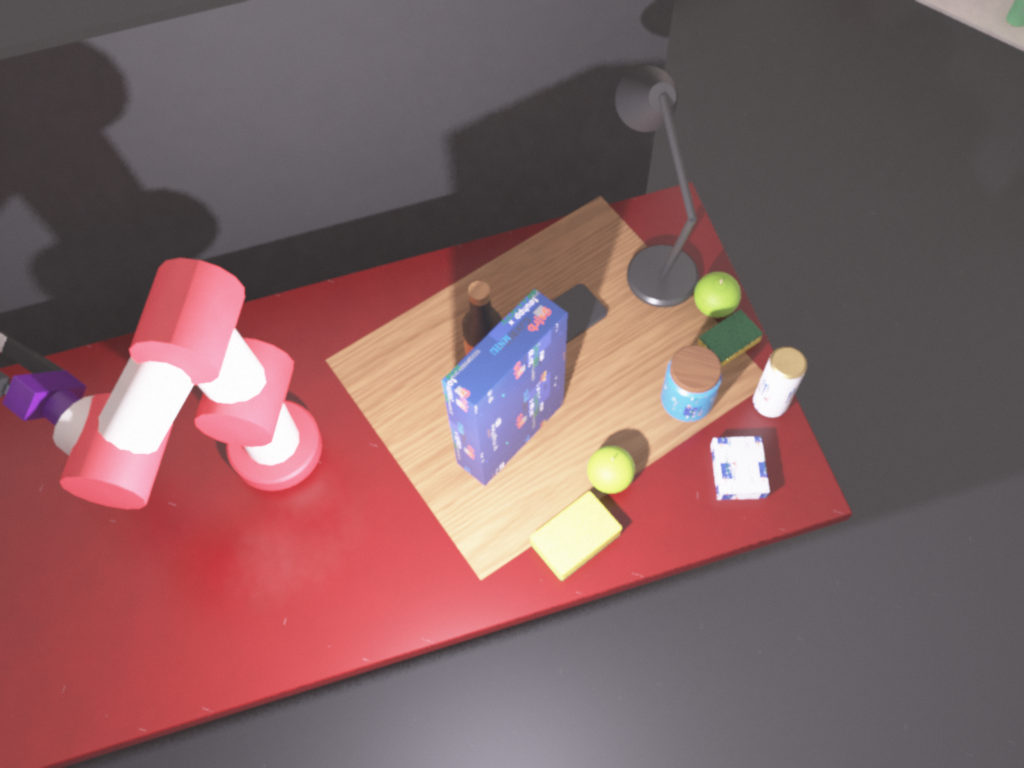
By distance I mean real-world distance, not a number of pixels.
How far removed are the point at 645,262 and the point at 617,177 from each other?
15.54 inches

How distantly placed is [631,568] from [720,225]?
1234 mm

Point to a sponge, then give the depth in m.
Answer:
(575, 535), 1.481 m

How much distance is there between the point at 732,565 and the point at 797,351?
2.465 feet

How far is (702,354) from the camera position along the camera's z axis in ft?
4.996

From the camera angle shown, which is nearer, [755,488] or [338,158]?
[755,488]

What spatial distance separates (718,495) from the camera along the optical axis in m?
1.528

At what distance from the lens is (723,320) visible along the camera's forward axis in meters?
1.644

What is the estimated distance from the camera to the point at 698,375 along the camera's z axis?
150.8 centimetres

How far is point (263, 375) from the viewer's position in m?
1.381

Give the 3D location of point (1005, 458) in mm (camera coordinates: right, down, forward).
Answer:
(1045, 158, 2208)

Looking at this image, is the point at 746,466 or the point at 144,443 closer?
the point at 144,443

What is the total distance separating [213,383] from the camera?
1.308m

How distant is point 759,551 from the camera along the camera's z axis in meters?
2.130

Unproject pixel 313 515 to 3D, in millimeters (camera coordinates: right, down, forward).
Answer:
(-293, 194, 1540)

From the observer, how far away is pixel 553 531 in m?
1.485

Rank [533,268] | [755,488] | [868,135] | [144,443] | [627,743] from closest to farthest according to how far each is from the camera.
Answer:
[144,443], [755,488], [533,268], [627,743], [868,135]

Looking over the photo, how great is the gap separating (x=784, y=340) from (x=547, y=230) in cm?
82.5
